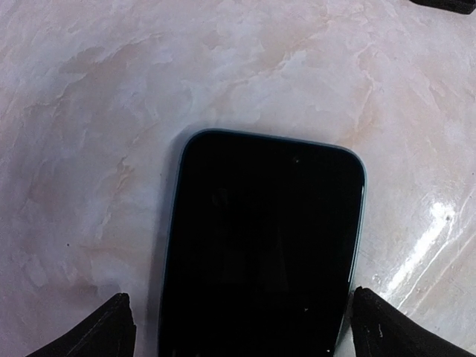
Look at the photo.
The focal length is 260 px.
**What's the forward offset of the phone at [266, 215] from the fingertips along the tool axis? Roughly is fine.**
About 2 centimeters.

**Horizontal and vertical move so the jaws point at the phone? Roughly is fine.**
Right by 1 centimeter, up by 3 centimeters.

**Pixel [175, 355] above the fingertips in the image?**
No.

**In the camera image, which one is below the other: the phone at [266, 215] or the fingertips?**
The fingertips appear below the phone at [266, 215] in the camera image.

